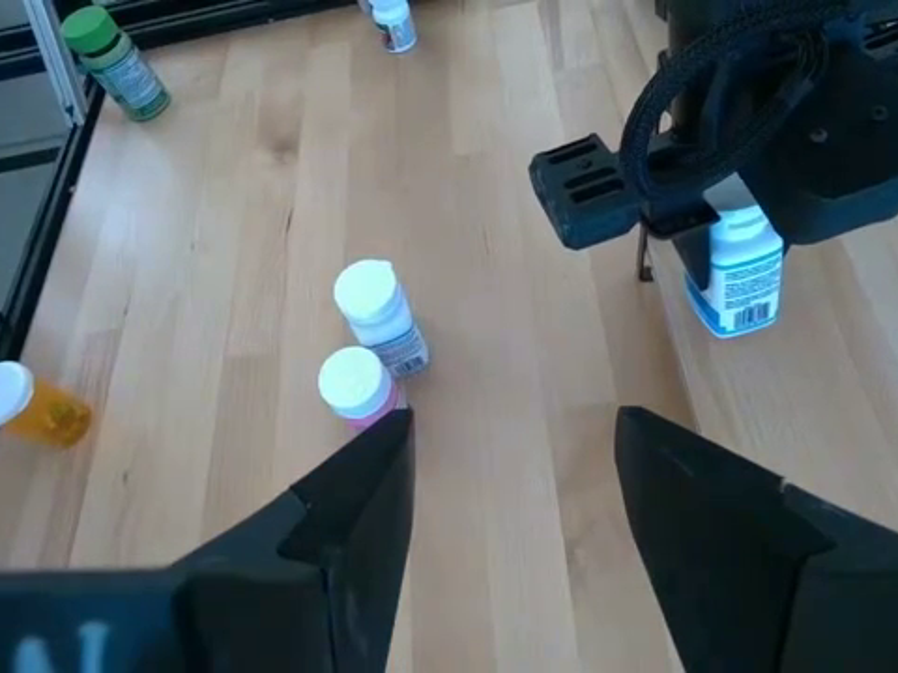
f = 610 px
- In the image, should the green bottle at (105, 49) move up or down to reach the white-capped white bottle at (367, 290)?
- down
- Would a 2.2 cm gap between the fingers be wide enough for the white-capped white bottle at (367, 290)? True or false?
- false
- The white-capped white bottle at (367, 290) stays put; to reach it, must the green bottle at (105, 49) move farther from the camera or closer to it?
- closer
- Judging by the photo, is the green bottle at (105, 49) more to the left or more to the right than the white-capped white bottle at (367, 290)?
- left
